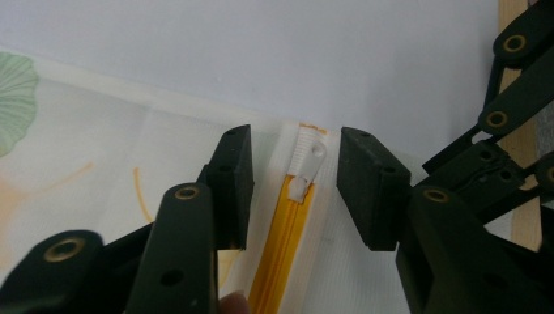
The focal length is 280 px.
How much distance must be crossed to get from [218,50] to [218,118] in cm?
4.1

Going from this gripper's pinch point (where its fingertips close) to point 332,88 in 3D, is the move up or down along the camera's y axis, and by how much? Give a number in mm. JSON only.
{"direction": "up", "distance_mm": 30}

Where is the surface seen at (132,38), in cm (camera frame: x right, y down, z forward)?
(-7.7, -6.3, 15.1)

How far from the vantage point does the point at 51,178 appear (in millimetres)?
121

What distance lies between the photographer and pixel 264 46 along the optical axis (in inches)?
5.92

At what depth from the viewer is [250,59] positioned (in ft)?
0.482

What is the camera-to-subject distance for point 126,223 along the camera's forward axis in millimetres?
115

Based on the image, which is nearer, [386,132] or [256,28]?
[386,132]

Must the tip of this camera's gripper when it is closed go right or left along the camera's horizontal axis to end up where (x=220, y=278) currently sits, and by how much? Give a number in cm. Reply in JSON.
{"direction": "left", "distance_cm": 2.6}

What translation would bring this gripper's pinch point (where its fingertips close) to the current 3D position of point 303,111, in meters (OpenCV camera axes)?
(0.008, -0.017, 0.028)

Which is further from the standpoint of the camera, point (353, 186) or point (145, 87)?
point (145, 87)

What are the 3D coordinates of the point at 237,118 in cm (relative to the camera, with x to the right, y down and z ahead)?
(-1.9, -1.8, 13.4)

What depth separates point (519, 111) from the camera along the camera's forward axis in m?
0.082

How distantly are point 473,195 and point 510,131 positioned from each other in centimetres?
2.3

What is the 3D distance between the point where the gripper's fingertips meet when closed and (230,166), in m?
0.034

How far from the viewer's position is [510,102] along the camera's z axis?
0.082 m

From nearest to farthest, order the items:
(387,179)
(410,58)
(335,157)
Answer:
(387,179) < (335,157) < (410,58)

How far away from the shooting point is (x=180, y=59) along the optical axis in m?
0.146

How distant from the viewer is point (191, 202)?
7.1 cm

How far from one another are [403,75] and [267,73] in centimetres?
7.0

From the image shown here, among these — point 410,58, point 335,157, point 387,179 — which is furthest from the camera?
point 410,58

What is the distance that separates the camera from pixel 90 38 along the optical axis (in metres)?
0.150

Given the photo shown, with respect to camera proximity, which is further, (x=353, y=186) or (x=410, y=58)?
(x=410, y=58)

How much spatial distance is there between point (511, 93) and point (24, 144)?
0.616 feet

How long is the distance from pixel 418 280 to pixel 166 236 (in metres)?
0.057

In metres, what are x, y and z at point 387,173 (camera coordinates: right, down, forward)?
(0.028, 0.004, 0.073)
